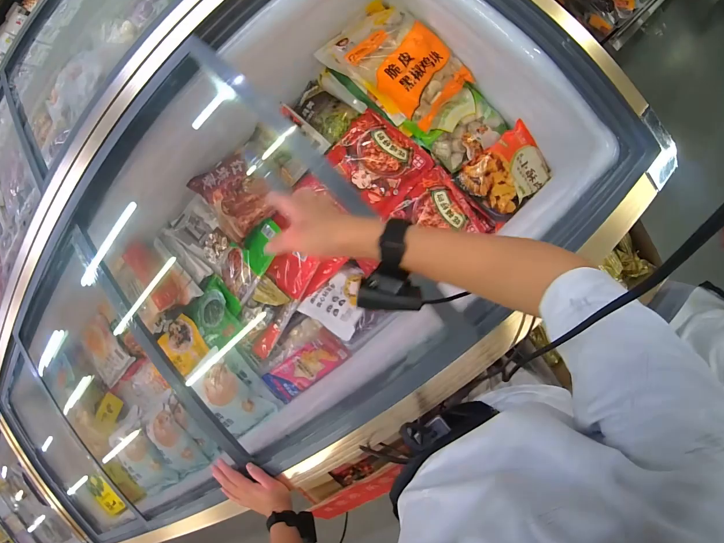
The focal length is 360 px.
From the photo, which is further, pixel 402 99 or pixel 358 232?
pixel 402 99

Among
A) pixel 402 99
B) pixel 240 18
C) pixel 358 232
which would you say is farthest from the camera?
pixel 402 99

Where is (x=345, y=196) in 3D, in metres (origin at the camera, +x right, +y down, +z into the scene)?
(-0.022, -0.108, 0.503)

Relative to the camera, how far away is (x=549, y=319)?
0.938ft

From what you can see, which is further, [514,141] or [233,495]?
[514,141]

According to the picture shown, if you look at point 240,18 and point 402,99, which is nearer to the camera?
point 240,18

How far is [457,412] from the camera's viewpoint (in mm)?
502

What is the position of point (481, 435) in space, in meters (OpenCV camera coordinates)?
(0.148, 0.190, 0.373)

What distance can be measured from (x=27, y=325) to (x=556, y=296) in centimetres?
114.3

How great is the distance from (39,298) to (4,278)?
1.697 ft

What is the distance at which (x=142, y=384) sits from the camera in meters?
0.99

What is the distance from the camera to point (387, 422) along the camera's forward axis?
0.52 meters

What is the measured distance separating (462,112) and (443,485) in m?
0.77

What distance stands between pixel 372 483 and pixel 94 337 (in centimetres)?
96.1

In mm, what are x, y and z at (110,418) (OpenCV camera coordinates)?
(-889, 536, 962)

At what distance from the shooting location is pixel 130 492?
0.87 m

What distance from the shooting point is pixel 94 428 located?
87.6cm

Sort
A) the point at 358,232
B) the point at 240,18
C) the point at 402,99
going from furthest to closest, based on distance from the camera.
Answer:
the point at 402,99 → the point at 240,18 → the point at 358,232

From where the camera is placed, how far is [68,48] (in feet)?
4.13

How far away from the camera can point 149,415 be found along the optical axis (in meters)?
0.85

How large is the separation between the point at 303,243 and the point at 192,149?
56.0 centimetres

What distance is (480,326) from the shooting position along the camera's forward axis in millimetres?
497

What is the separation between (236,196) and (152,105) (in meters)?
0.31
